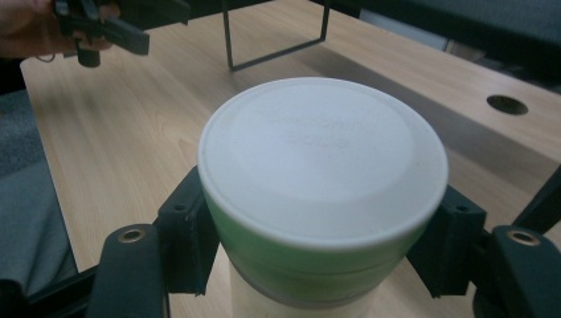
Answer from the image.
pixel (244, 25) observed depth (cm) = 57
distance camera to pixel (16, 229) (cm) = 27
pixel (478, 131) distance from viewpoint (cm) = 32
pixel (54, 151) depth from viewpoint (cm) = 29
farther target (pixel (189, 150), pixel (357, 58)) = pixel (357, 58)
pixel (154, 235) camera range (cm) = 7
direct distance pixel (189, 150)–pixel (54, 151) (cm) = 14
